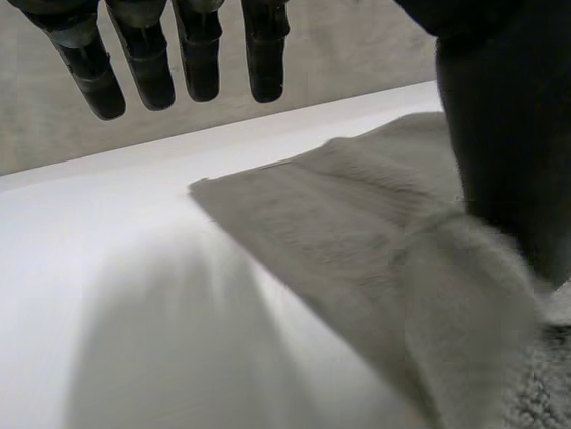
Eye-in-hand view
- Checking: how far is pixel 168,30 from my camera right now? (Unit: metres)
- 0.581 m
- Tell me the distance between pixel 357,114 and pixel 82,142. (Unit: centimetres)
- 42.4 cm
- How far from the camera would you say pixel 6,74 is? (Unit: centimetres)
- 53.7 cm
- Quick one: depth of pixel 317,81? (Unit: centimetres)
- 68.3 cm
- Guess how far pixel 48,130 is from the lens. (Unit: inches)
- 22.8 in
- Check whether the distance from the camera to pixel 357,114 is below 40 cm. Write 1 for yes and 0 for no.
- 0
